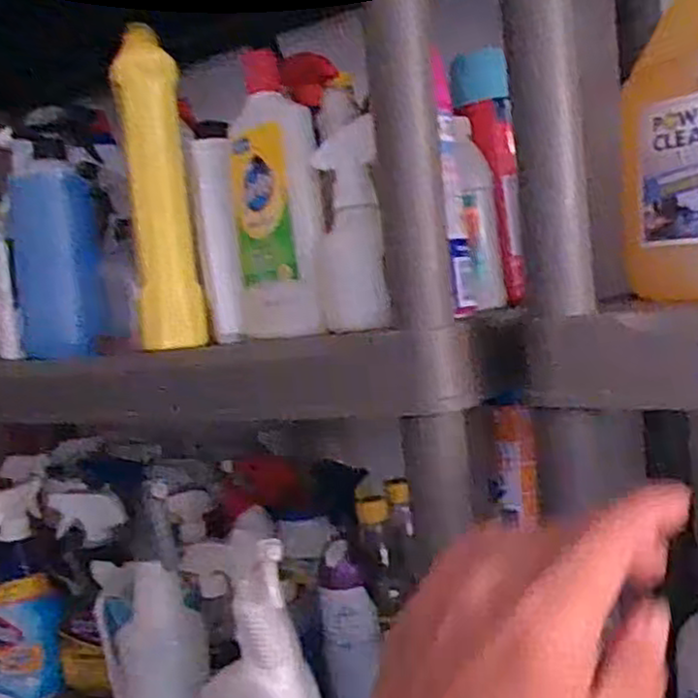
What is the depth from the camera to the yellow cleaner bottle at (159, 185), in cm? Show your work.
Edge pixels: (136, 22), (175, 349)
Real size across the view ≈ 28.5 cm
Apparent size = √((175 - 136)² + (349 - 22)²) = 329 px
Focal length ≈ 730 px
Distance = focal length · real size / apparent size = 730 · 28.5 / 329 = 63.2 cm
